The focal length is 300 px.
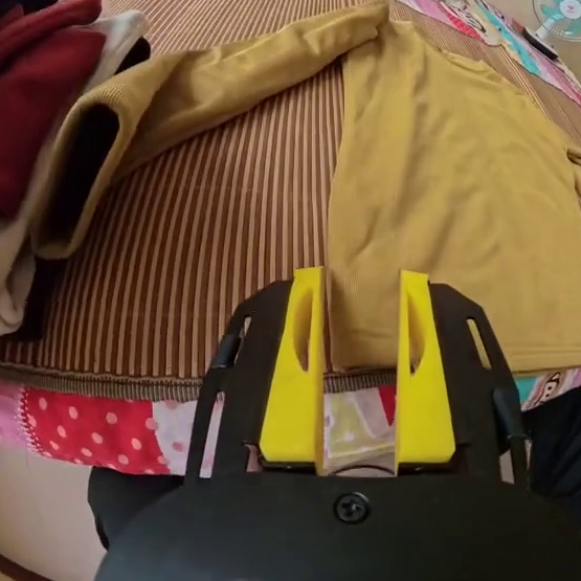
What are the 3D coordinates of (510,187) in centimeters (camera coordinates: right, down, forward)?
(24.8, -12.0, 26.2)

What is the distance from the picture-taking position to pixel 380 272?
208 millimetres

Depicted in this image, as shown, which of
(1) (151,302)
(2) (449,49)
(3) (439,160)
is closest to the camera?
(1) (151,302)

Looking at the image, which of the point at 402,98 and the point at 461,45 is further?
the point at 461,45

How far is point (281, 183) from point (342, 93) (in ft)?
0.513

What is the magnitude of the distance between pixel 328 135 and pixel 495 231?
19.0cm

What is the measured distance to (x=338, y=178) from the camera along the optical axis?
23.4 centimetres

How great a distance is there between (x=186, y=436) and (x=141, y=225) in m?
0.141

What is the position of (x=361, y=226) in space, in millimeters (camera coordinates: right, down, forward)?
(54, -49, 219)

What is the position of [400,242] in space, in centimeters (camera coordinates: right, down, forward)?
(8.5, -3.8, 21.8)

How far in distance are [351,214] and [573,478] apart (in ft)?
1.714

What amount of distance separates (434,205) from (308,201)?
114 mm

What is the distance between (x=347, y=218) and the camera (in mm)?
221

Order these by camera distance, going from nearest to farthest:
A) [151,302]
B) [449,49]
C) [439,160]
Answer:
[151,302] → [439,160] → [449,49]

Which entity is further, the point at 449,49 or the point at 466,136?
the point at 449,49

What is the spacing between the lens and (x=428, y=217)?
228 mm

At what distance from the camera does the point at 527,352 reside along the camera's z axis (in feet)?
0.671

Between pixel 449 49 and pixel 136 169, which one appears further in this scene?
pixel 449 49

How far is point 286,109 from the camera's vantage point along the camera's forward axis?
25.6 cm

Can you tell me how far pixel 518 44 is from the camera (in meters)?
0.608

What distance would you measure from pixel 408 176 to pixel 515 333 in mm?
175

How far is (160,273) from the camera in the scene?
191mm

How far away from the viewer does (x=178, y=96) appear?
0.715 feet
